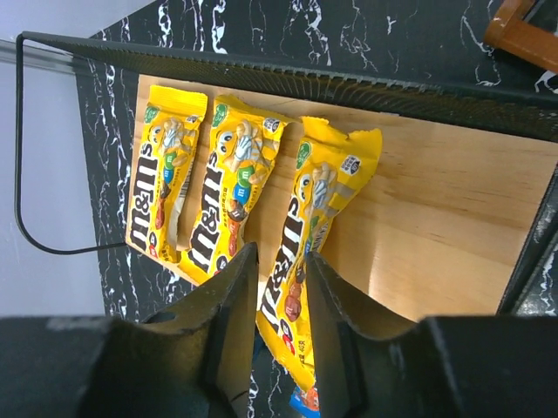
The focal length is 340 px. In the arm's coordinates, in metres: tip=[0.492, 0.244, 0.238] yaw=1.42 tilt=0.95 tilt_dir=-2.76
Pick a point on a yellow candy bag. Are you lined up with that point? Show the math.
Yellow candy bag: at (175, 112)
Going straight down, the gripper lands at: (336, 238)
Gap right in the picture ≈ -0.121 m
Gap up in the picture ≈ 0.083 m
Picture right, in the arm's axes = (cos(yaw), sin(yaw)) = (cos(1.42), sin(1.42)) = (0.150, 0.989)
Picture up, in the arm's axes = (-sin(yaw), cos(yaw)) = (-0.989, 0.150)
Move = gap right × picture right + gap up × picture up = -0.121 × (0.150, 0.989) + 0.083 × (-0.989, 0.150) = (-0.100, -0.107) m
Goal = tip + move = (0.492, 0.244) + (-0.100, -0.107) = (0.392, 0.137) m
Length of the move = √((-0.100)² + (-0.107)²) = 0.146 m
Lined up (within 0.02 m)? 0.146 ≥ 0.02, so no
